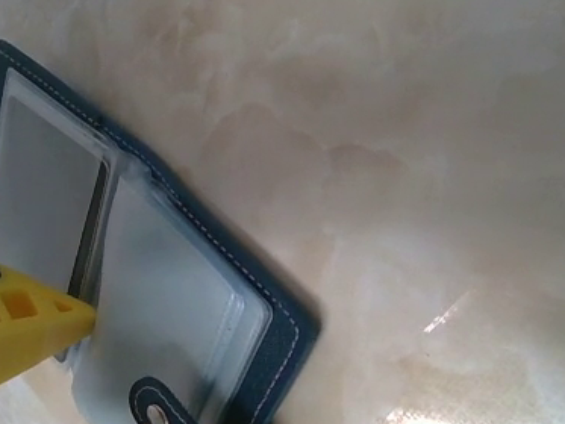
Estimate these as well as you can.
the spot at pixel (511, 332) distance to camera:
11.5 centimeters.
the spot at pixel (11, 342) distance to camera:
17.4 centimeters.
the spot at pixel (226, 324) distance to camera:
16.4 centimeters.
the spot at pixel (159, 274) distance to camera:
18.2 centimeters.
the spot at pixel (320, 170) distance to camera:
14.2 centimeters.
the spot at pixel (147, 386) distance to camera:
17.1 centimeters.
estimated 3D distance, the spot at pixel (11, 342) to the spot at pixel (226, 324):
6.6 centimeters.
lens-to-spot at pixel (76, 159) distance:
20.6 centimeters.
